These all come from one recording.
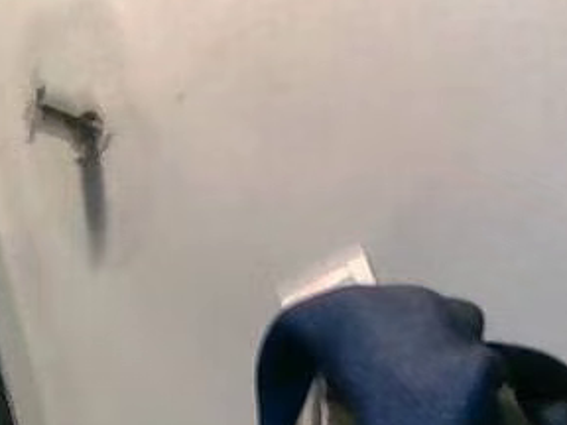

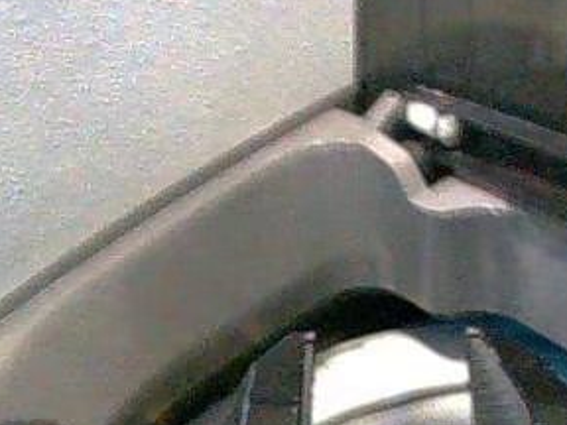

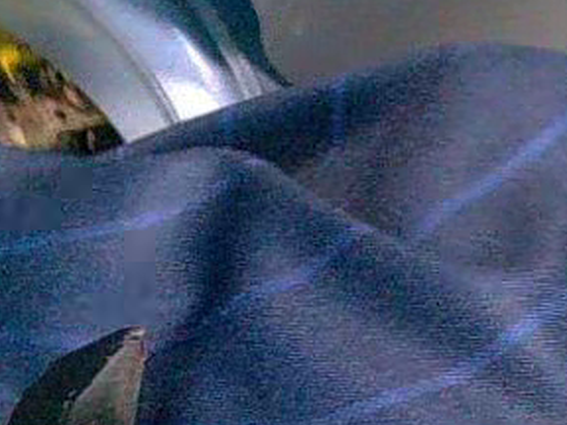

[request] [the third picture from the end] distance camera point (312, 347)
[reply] Roughly 9.5 centimetres.
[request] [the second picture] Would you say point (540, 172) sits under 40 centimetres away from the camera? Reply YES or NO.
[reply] YES
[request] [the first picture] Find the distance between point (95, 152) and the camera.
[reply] Somewhere near 69.4 centimetres.
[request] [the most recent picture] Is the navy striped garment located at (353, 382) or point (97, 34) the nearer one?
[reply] Looks like the navy striped garment located at (353, 382).
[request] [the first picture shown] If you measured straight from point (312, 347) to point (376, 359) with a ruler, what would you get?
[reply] 1.1 centimetres
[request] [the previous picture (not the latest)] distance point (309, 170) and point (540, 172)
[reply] It's about 10.0 centimetres.
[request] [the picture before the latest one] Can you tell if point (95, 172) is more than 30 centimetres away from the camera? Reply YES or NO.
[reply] YES
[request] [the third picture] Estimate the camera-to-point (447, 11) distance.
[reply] It's 17.6 centimetres away.
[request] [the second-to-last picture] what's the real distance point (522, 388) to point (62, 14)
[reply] Close to 39.9 centimetres.
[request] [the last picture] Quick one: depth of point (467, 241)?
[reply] Point (467, 241) sits about 11.2 centimetres away.
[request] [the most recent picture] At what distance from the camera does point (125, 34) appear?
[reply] 30.1 centimetres.
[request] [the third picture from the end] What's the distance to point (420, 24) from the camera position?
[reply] I'd estimate 54.8 centimetres.
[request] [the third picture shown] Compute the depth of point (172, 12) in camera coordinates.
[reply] It's about 29.6 centimetres away.
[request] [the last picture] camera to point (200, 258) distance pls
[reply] Roughly 12.2 centimetres from the viewpoint.
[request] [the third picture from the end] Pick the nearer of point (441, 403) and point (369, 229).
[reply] I'd say point (441, 403).
